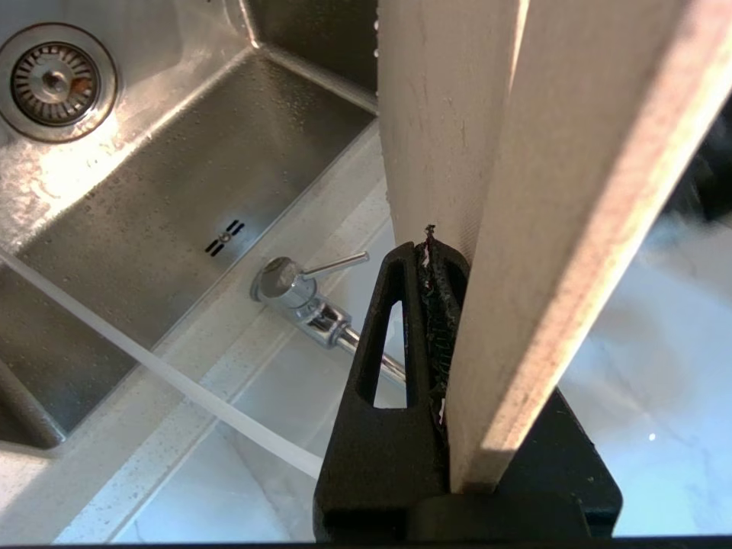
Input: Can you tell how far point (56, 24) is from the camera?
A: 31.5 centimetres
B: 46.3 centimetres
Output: B
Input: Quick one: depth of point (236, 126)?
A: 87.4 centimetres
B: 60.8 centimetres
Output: B
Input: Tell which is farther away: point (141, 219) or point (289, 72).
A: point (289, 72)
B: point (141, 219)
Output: A
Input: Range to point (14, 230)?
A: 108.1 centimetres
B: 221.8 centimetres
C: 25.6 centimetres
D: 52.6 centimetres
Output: D
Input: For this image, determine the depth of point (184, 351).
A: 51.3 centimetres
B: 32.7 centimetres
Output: A
